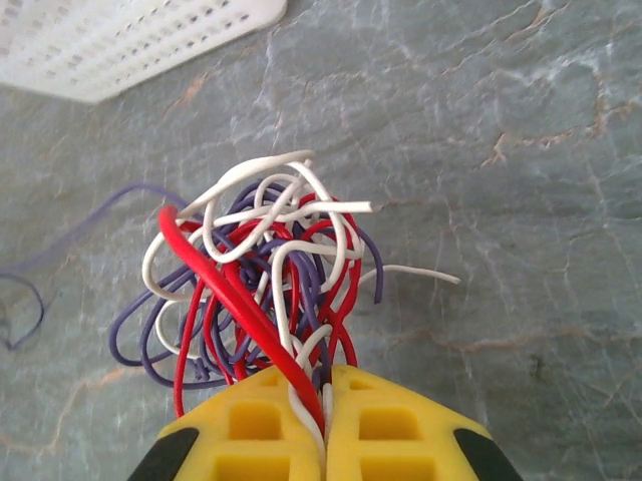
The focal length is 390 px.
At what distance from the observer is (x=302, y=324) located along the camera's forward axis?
0.299ft

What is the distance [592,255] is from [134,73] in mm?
272

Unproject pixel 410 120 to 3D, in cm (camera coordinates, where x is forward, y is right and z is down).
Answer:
(16.1, 3.5, -4.8)

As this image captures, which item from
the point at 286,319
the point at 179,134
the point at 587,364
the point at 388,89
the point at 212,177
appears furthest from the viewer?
the point at 179,134

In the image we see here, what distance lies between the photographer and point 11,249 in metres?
0.34

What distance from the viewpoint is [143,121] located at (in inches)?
10.62

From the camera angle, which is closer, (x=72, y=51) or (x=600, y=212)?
(x=600, y=212)

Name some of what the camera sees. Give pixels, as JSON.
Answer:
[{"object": "cables", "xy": [261, 271]}]

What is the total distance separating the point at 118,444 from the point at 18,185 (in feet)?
0.92

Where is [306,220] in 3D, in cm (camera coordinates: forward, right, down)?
(9.8, -0.5, -0.4)

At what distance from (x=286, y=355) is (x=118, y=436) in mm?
193

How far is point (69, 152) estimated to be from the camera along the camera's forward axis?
0.32m

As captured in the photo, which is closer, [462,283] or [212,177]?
[462,283]

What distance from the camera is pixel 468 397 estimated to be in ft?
0.41

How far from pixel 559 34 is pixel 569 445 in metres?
0.13

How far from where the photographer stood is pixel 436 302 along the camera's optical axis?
5.45 inches

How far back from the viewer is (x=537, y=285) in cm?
12.3

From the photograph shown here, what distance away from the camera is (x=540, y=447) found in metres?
0.11
